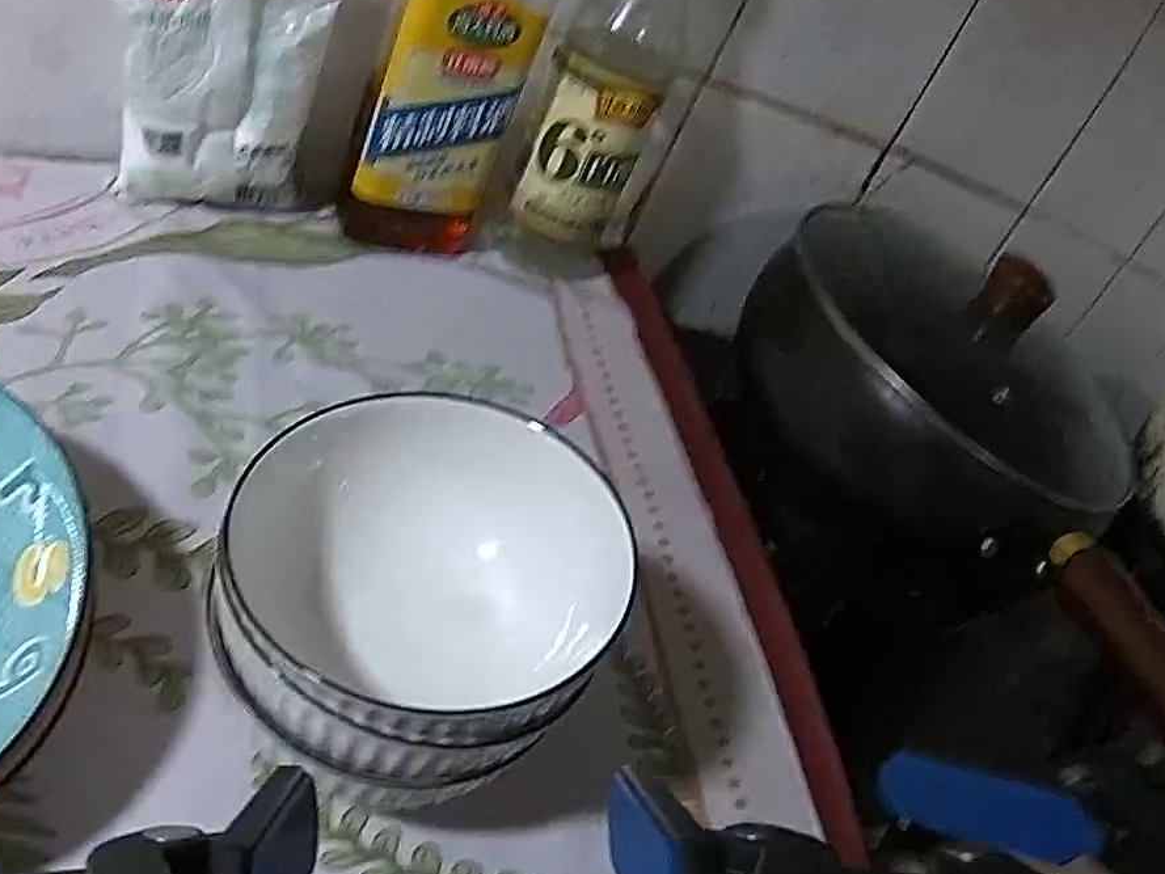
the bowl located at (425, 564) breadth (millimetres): 120
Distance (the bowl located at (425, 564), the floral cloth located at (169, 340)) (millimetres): 200
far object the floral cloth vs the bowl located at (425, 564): floral cloth
